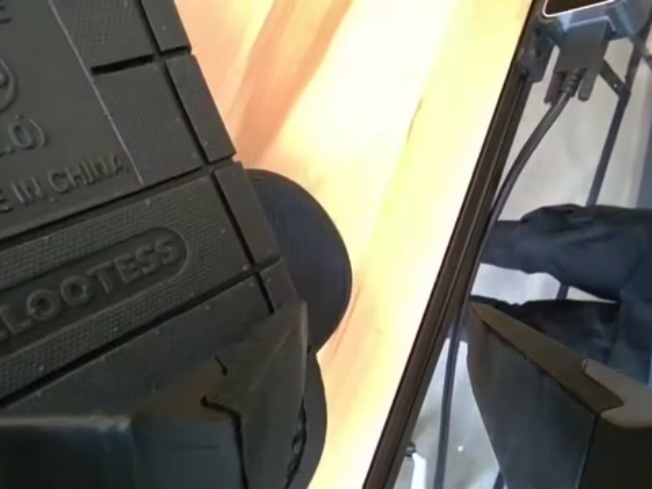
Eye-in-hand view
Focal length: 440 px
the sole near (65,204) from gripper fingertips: 7.8 cm
